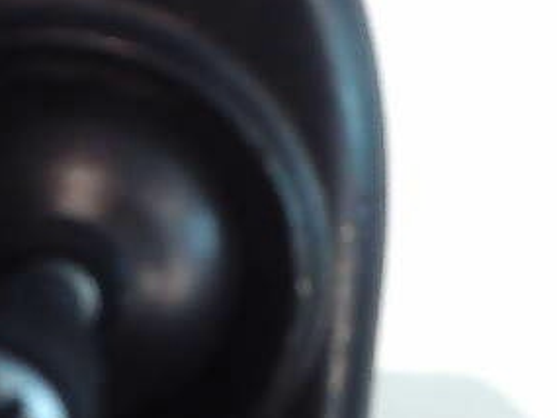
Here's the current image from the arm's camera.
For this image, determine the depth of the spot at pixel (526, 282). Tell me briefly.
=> 4.1 in, roughly.
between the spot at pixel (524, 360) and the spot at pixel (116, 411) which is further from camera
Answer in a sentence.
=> That would be the spot at pixel (524, 360).
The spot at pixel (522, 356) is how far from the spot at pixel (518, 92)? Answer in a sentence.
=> It's about 1.3 in.
